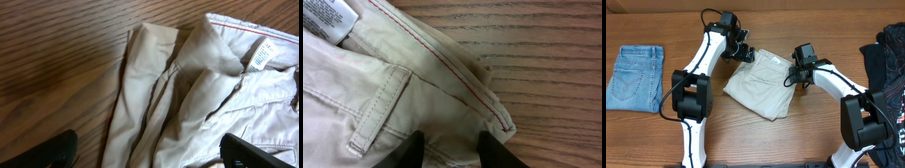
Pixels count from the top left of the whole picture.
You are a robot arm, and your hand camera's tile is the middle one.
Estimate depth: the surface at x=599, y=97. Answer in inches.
About 4.4 in.
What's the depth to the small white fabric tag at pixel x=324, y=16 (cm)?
About 11.3 cm.
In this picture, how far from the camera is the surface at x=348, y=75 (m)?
About 0.114 m.
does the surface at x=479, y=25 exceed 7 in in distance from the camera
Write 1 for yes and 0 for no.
0
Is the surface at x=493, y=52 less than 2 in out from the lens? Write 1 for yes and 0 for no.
0
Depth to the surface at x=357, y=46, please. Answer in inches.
About 4.5 in.
